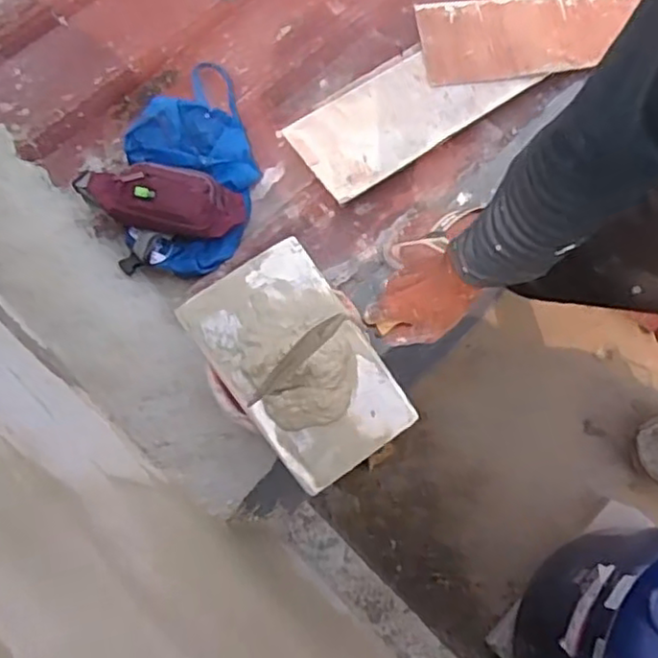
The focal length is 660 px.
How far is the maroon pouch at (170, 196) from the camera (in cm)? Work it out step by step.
Edges: (73, 185), (247, 213)
Real size ≈ 32.1 cm
Size in pixels = √((247 - 73)² + (213 - 185)²) = 176 px
Distance from the camera = focal length · real size / size in pixels = 660 · 32.1 / 176 = 120.4 cm
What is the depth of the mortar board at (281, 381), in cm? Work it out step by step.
Edges: (234, 270), (367, 458)
Real size ≈ 33.1 cm
Size in pixels = √((367 - 234)² + (458 - 270)²) = 230 px
Distance from the camera = focal length · real size / size in pixels = 660 · 33.1 / 230 = 95.0 cm
